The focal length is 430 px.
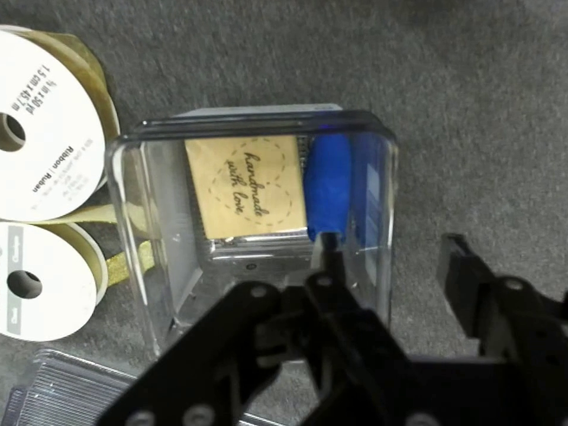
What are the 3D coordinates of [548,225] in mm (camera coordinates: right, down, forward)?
(167, 8, 263)

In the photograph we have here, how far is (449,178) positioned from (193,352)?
20.4 centimetres

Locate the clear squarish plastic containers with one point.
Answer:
[170, 202]

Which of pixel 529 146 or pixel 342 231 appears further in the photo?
pixel 529 146

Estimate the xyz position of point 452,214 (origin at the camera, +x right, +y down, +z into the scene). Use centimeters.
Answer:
(10.4, 0.1, 26.2)

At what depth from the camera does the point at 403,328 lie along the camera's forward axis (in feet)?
0.978

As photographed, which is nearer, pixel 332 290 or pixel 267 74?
pixel 332 290

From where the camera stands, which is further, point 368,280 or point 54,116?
point 54,116

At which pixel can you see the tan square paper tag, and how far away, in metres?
(247, 186), 0.205 metres

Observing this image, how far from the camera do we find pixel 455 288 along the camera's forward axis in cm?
14.9

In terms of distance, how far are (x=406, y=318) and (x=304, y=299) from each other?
195 millimetres

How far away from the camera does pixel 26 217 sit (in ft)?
0.850

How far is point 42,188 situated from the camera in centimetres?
25.2

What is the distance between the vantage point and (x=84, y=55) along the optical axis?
23.2cm

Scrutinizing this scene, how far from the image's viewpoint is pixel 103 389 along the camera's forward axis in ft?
1.059

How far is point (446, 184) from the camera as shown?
25.5 centimetres

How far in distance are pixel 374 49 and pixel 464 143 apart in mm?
75

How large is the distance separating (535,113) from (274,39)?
0.151m

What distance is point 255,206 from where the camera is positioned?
20.9 centimetres
